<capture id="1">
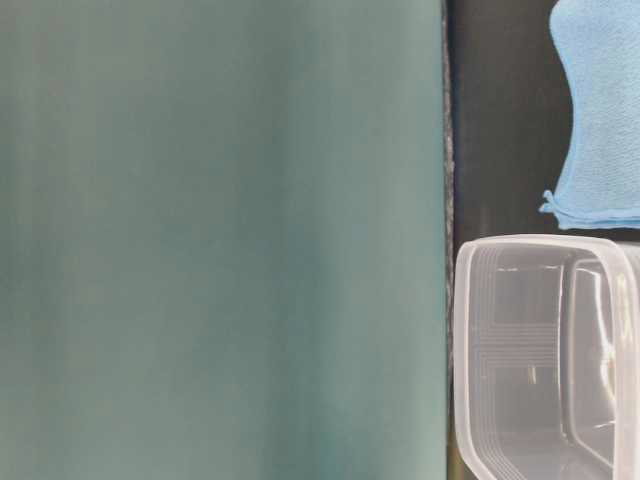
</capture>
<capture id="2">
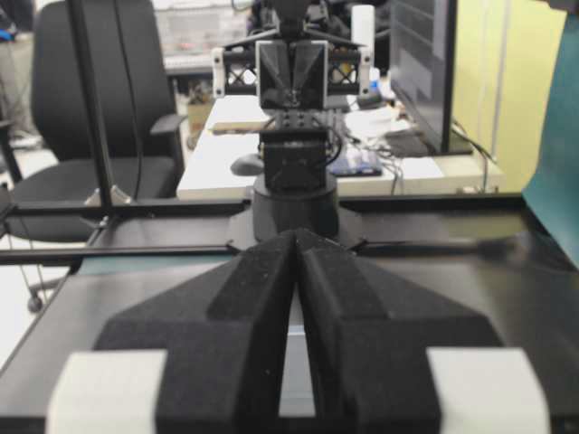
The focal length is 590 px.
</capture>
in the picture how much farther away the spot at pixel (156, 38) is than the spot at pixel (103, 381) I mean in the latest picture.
Around 164.6 cm.
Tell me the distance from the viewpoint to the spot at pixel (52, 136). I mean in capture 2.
Around 177.0 cm.
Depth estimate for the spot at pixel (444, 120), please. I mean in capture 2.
Around 111.0 cm.
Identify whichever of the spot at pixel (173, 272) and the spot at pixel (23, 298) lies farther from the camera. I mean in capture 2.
The spot at pixel (23, 298).
